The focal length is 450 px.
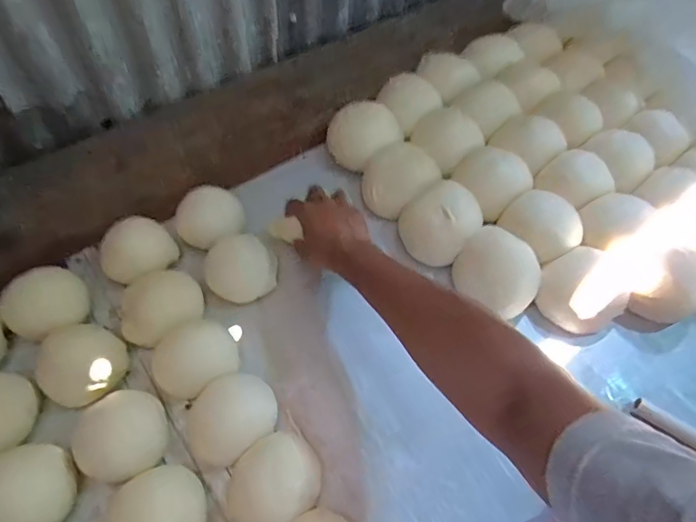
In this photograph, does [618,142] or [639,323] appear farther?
[618,142]

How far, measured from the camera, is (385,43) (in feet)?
2.953

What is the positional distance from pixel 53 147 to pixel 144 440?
19.97 inches

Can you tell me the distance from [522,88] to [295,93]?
0.417 m

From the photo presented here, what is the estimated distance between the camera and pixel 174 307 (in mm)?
559

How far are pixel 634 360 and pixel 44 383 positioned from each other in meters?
0.712

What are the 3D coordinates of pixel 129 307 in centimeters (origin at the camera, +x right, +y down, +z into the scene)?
(-26.5, 5.7, 54.6)

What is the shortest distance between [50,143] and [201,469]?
1.849 feet

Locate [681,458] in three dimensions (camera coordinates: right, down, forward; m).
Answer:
(0.180, 0.107, 0.243)

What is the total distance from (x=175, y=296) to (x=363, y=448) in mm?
292

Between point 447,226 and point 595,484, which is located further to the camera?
point 447,226

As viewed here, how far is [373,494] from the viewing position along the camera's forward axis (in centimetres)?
48.9

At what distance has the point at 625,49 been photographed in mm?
816

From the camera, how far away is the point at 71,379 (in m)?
0.490

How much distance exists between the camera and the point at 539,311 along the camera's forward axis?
0.609 metres

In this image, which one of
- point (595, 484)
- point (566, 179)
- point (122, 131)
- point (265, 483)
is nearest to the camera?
point (595, 484)

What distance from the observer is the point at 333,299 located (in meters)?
0.604

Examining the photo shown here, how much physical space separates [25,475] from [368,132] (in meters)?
0.594

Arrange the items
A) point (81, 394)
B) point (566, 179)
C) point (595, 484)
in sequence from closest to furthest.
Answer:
point (595, 484) < point (81, 394) < point (566, 179)

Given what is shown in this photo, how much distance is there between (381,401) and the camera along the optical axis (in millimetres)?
543

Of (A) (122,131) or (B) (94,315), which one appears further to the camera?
(A) (122,131)

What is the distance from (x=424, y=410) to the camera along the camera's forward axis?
54.2cm

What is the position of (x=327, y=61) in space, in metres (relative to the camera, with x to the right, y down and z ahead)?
(-0.039, -0.383, 0.863)
